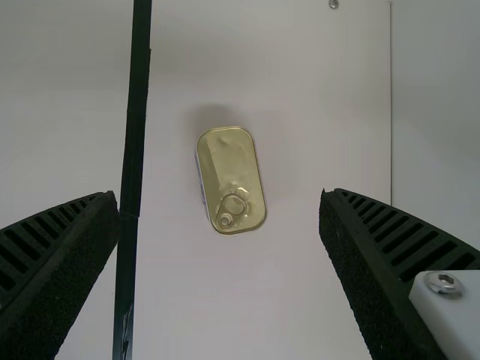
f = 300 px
The photo places the tin near (231, 180) at a depth of 27.5 centimeters.
The width of the tin near (231, 180) is 5.6 centimeters.
The real-world length of the tin near (231, 180) comes to approximately 9.9 centimeters.
